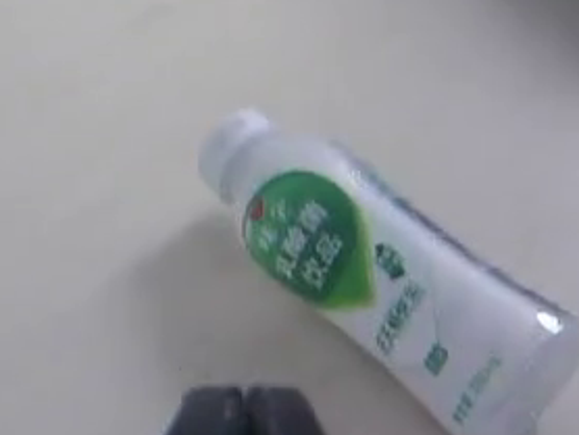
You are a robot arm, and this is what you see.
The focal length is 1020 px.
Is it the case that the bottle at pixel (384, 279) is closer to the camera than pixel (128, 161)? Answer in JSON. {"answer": true}
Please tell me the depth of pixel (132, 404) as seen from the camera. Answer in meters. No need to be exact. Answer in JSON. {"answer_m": 0.41}
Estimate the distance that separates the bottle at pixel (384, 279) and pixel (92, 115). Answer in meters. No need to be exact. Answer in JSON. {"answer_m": 0.21}
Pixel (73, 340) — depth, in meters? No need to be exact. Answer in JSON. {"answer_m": 0.43}
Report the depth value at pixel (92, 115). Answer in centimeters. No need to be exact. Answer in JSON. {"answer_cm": 53}
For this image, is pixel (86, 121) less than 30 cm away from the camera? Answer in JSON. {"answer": false}
